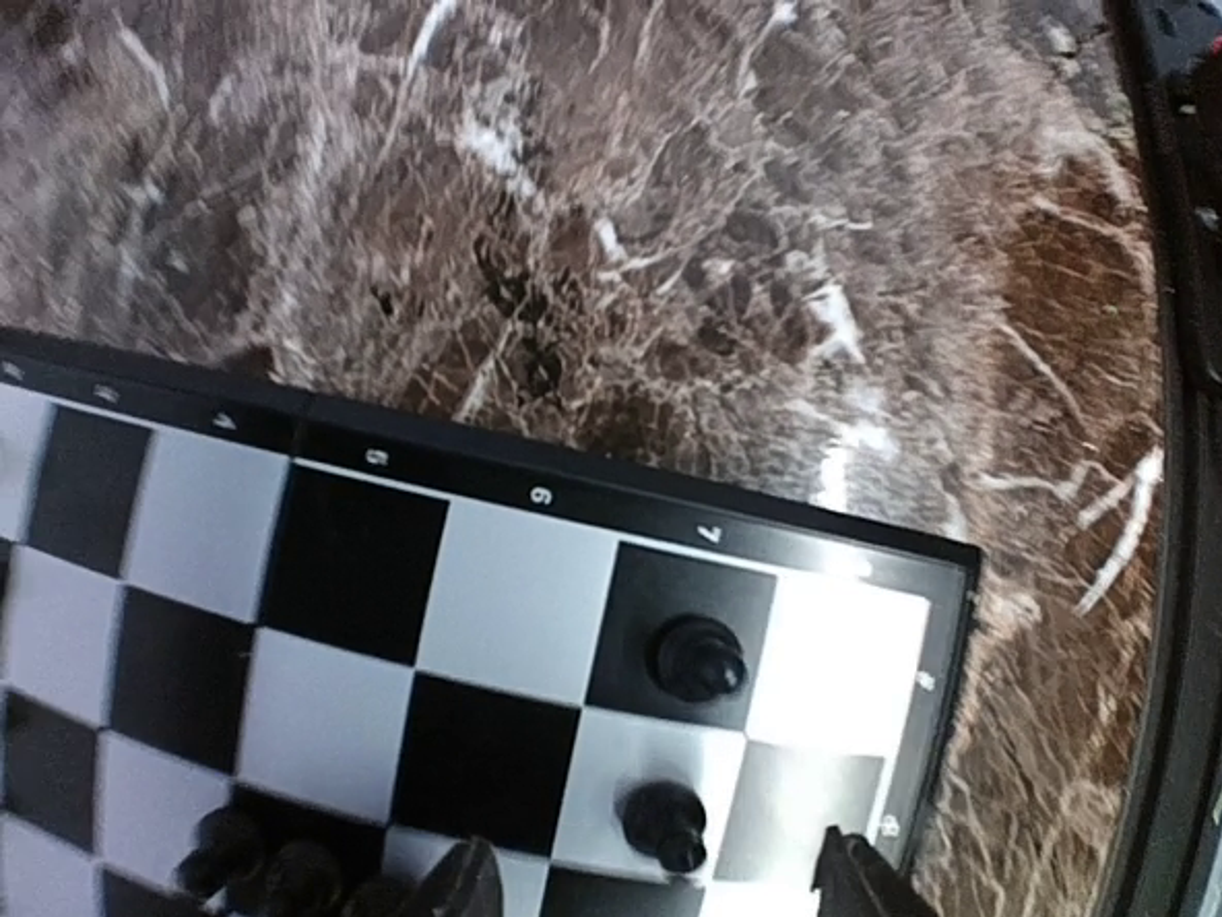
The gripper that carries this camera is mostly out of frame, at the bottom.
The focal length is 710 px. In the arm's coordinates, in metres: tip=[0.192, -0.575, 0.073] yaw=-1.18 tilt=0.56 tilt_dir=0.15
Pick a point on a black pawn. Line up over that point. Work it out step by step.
Black pawn: at (663, 814)
Going straight down, the gripper lands at: (633, 811)
Gap right in the picture ≈ 0.006 m
Gap up in the picture ≈ -0.001 m
Picture right, in the arm's axes = (cos(yaw), sin(yaw)) = (cos(-1.18), sin(-1.18)) = (0.381, -0.925)
Picture up, in the arm's axes = (-sin(yaw), cos(yaw)) = (0.925, 0.381)
Move = gap right × picture right + gap up × picture up = 0.006 × (0.381, -0.925) + (-0.001) × (0.925, 0.381) = (0.001, -0.006) m
Target = tip + move = (0.192, -0.575) + (0.001, -0.006) = (0.193, -0.581) m
Length of the move = √(0.001² + (-0.006)²) = 0.006 m
Lined up before moving (within 0.02 m)? 0.006 < 0.02, so yes
